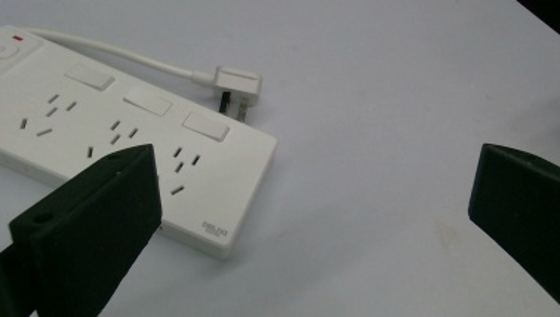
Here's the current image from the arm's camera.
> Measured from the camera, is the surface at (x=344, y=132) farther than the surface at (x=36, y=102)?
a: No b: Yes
b
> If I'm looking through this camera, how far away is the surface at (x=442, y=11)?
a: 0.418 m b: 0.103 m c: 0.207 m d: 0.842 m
a
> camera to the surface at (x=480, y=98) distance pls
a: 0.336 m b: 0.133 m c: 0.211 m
a
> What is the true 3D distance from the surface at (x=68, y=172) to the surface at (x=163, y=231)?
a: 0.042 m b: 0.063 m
b
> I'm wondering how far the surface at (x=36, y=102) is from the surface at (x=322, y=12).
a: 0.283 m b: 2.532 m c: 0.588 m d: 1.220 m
a
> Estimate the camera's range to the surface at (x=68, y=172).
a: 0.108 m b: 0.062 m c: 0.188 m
c
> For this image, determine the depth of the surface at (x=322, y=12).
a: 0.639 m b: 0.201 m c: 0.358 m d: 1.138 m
c
